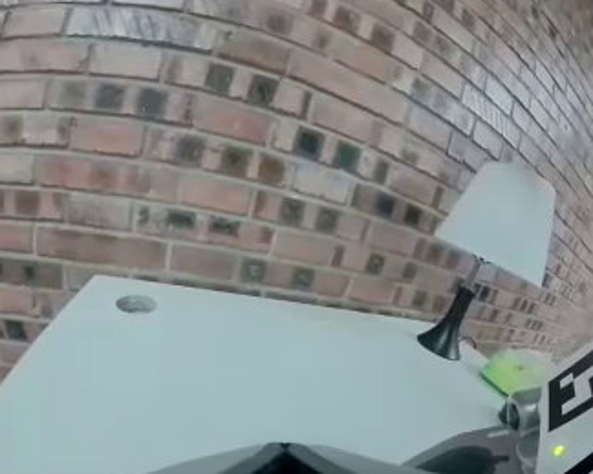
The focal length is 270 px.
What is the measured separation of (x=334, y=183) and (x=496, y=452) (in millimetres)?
452

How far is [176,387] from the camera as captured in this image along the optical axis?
0.217m

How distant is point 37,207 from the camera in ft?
1.157

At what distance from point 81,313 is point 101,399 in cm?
15.6

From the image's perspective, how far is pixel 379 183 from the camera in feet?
1.755

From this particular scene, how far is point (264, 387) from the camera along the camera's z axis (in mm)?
254

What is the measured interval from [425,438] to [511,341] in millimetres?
927

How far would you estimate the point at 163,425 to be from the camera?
169 mm

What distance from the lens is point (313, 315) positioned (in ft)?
1.583

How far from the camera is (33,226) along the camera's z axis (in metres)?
0.354

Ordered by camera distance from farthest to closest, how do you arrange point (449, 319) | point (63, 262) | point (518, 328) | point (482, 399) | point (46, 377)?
point (518, 328), point (449, 319), point (63, 262), point (482, 399), point (46, 377)

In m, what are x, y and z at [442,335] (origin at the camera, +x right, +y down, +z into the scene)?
(0.284, 0.178, 0.476)

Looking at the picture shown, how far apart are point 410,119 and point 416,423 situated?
20.53 inches

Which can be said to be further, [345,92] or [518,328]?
[518,328]

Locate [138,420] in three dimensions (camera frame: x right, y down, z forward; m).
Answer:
(-0.127, 0.140, 0.166)

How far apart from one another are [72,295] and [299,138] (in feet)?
1.565

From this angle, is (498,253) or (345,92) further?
(345,92)

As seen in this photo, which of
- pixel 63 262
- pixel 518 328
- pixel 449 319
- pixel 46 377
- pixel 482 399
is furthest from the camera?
pixel 518 328

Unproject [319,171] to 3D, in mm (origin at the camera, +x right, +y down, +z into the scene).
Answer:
(40, -116, 493)

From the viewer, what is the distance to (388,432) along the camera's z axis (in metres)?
0.229

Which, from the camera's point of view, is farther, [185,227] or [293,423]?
[185,227]

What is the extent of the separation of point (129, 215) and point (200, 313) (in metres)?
0.202

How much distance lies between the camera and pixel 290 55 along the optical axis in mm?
436
